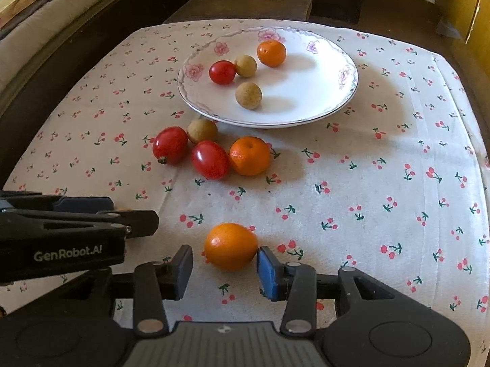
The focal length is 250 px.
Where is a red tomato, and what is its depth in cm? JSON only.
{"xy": [209, 157], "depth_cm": 19.5}
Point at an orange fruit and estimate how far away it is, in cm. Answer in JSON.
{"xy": [231, 245], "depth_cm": 14.3}
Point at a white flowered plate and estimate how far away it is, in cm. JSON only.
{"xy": [316, 81], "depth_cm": 23.7}
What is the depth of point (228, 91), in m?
0.250
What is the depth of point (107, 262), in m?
0.111
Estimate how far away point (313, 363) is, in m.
0.044
